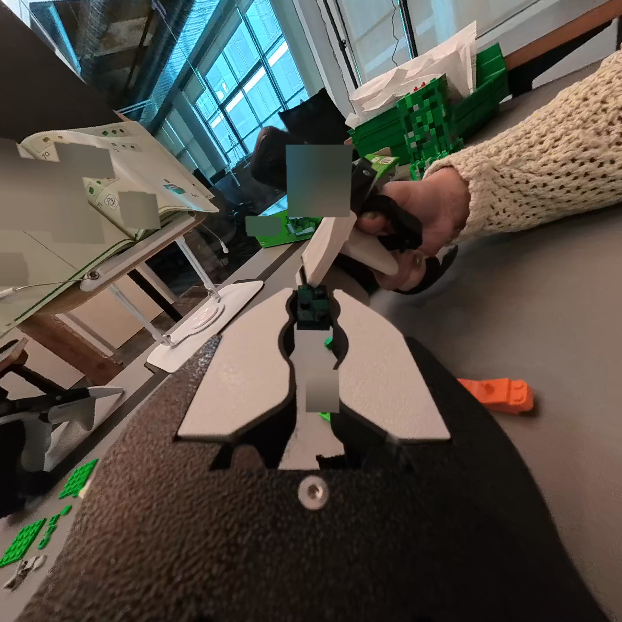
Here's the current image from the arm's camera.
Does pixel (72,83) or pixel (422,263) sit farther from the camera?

pixel (72,83)

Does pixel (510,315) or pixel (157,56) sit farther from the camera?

pixel (157,56)

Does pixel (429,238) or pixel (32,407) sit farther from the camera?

pixel (32,407)

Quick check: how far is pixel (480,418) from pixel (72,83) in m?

0.67 meters

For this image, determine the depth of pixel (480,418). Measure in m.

0.07 meters

